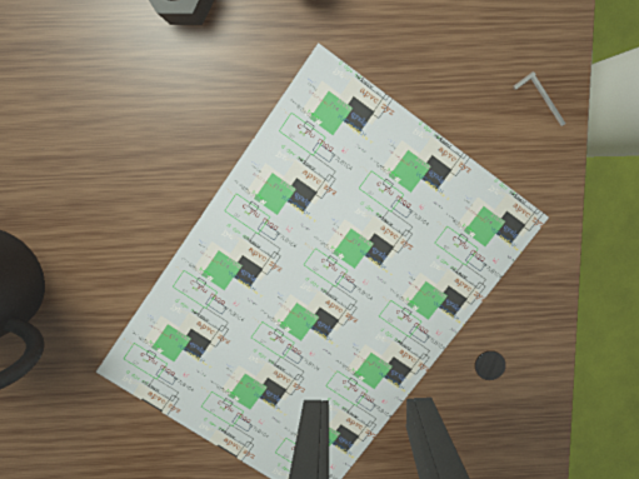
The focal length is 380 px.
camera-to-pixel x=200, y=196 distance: 0.28 m
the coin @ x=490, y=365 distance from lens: 0.30 m
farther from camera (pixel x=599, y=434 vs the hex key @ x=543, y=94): pixel x=599, y=434
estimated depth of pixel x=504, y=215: 0.28 m
